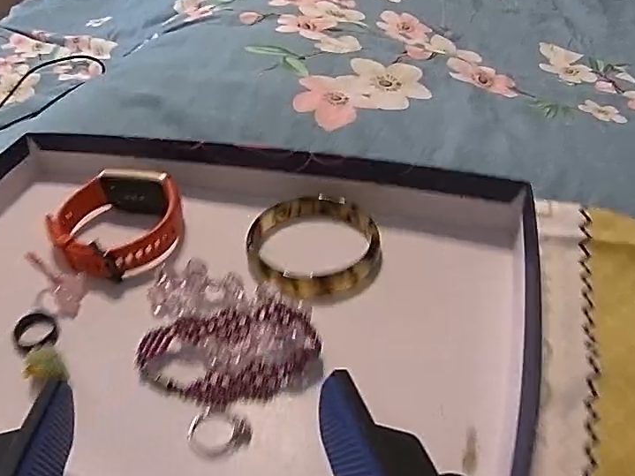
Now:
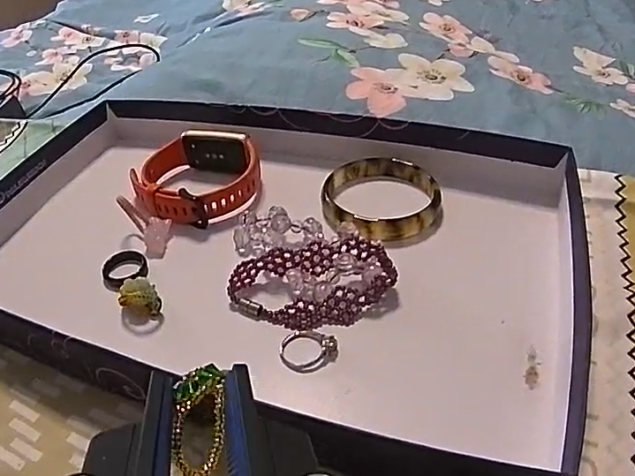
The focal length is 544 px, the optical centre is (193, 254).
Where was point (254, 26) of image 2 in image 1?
[201, 32]
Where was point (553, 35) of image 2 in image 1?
[518, 31]
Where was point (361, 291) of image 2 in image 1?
[280, 364]
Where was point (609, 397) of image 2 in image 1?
out of view
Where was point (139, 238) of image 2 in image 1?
[51, 295]
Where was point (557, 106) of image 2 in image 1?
[521, 112]
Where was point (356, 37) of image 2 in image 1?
[306, 42]
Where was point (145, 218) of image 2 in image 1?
[56, 274]
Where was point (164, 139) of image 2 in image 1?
[86, 175]
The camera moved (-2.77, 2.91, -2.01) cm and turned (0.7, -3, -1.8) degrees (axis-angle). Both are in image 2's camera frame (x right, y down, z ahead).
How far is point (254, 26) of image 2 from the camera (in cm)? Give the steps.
Same point in image 1: (201, 32)
Lens distortion: too large to triangulate
Estimated depth ≈ 64.1 cm
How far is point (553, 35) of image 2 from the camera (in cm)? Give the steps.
Same point in image 1: (518, 31)
Lens distortion: too large to triangulate
Estimated depth ≈ 65.6 cm
